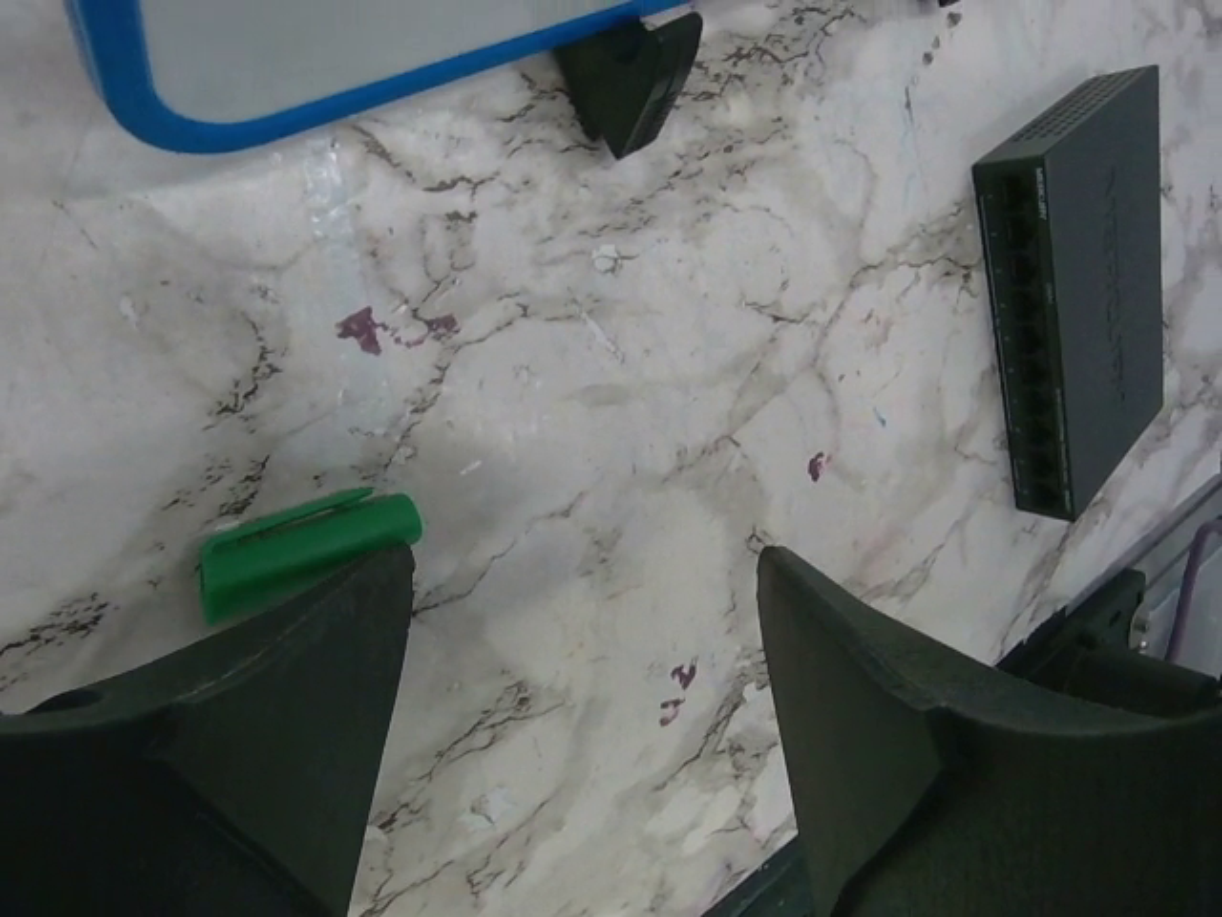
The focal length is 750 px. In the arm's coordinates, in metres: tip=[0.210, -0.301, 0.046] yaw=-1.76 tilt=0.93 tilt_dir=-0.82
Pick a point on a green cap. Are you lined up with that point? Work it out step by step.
Green cap: at (264, 562)
Where the gripper would land, going straight down: (501, 530)
Offset right in the picture ≈ -0.054 m
Offset up in the picture ≈ 0.004 m
Picture right, in the arm's axes = (cos(yaw), sin(yaw)) = (cos(-1.76), sin(-1.76)) = (-0.188, -0.982)
Picture up, in the arm's axes = (-sin(yaw), cos(yaw)) = (0.982, -0.188)
Move = offset right · picture right + offset up · picture up = -0.054 · (-0.188, -0.982) + 0.004 · (0.982, -0.188) = (0.014, 0.052) m
Target = tip + move = (0.210, -0.301) + (0.014, 0.052) = (0.224, -0.249) m
Length of the move = √(0.014² + 0.052²) = 0.054 m
Lined up (within 0.02 m)? 0.054 ≥ 0.02, so no
